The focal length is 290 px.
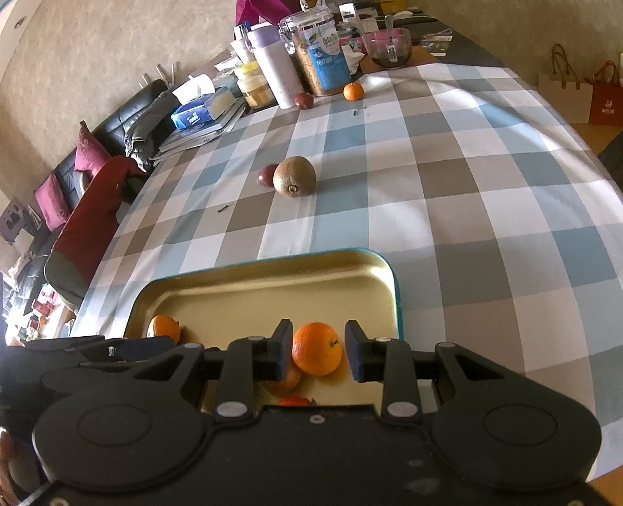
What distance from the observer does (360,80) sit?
20.71 inches

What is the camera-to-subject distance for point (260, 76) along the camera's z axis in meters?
0.562

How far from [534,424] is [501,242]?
0.782ft

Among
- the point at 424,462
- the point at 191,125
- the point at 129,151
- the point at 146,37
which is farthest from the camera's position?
the point at 146,37

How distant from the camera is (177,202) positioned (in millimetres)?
486

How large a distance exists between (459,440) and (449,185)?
305mm

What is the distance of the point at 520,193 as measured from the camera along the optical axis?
0.849ft

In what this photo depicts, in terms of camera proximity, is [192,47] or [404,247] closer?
[404,247]

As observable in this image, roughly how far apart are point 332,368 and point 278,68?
54.9 cm

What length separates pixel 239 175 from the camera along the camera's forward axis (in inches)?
18.07

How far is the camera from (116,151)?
1.720 metres

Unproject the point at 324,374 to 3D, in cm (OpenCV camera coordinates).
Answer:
(0.4, 9.0, 20.8)

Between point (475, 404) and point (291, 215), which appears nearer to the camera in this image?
point (475, 404)

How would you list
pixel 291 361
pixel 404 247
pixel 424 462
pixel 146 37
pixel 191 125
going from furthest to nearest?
pixel 146 37 → pixel 191 125 → pixel 404 247 → pixel 291 361 → pixel 424 462

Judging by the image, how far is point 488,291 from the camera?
0.218 m

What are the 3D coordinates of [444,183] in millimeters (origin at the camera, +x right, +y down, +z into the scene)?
(142, -82, 302)

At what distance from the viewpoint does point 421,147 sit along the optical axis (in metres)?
0.352

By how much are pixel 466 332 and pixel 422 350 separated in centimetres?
3.9

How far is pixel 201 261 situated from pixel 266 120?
1.189 feet

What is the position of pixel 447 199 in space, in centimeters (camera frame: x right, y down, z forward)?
(13.8, -6.1, 28.8)

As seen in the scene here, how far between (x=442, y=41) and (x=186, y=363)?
3.036ft

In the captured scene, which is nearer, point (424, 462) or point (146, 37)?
point (424, 462)

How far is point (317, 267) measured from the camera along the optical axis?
0.274 meters
